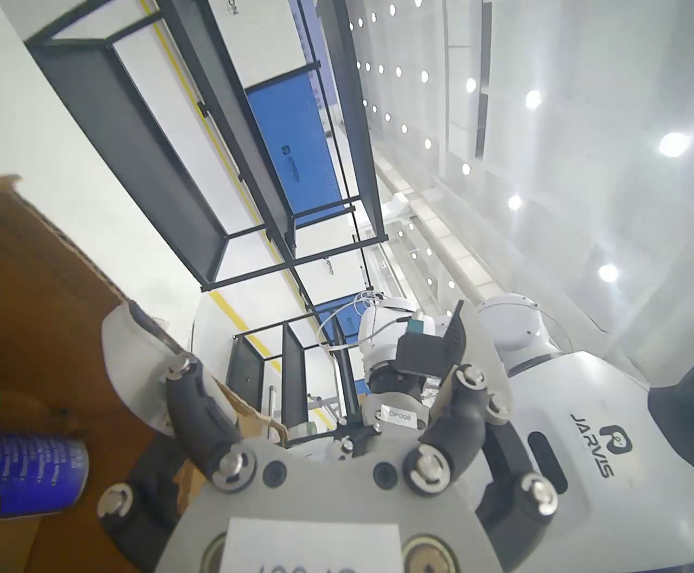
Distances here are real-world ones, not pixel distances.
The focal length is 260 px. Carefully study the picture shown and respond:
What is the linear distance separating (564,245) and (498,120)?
7.552 ft

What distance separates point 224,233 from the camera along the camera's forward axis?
1.24 metres

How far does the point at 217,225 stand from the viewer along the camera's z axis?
1.19m

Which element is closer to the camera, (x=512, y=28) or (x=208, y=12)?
(x=208, y=12)

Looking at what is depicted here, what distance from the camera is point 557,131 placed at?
3.50 meters

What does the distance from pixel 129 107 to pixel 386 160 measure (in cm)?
611.7

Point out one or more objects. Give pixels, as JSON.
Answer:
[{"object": "can", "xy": [38, 472]}]

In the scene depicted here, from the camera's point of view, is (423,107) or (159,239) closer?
(159,239)

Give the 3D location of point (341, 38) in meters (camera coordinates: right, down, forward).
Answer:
(0.022, -0.562, 0.549)

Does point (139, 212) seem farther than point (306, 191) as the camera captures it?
No

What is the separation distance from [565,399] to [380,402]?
254 millimetres

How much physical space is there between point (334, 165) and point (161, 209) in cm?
237.3

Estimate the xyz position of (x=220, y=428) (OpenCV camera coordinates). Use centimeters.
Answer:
(-2.9, 3.6, 6.6)

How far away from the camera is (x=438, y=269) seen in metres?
5.42

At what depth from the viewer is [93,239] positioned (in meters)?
0.36

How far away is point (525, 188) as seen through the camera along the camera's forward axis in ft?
14.00

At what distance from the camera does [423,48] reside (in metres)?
4.31

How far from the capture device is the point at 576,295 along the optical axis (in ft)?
12.91
